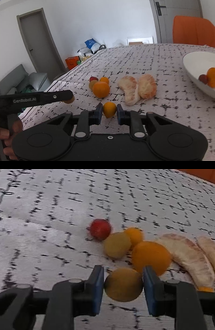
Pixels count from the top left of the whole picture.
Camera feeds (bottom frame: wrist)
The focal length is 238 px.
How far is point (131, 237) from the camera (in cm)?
25.3
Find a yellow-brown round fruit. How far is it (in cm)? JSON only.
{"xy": [123, 284], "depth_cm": 13.2}
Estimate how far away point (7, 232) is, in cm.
21.0
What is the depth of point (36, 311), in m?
0.089
